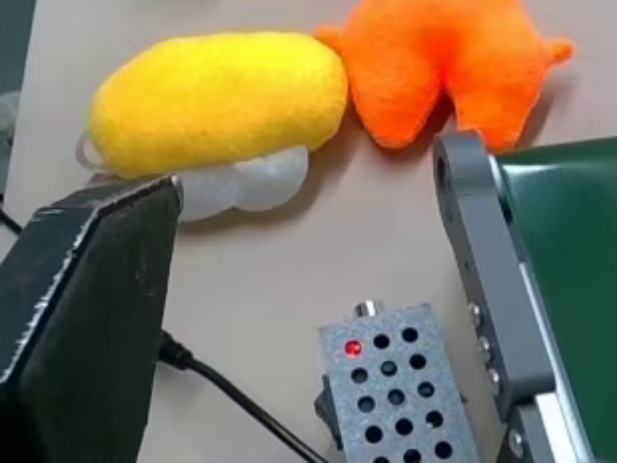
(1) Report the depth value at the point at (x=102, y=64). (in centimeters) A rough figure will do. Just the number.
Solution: 38
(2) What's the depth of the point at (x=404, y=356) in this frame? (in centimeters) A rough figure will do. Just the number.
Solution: 26
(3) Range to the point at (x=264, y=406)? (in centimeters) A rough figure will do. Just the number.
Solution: 28
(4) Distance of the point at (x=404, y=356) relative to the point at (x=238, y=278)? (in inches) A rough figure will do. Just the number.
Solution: 3
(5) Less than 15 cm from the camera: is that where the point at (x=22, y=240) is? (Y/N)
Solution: Y
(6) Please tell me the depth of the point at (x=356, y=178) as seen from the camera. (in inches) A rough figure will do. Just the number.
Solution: 13
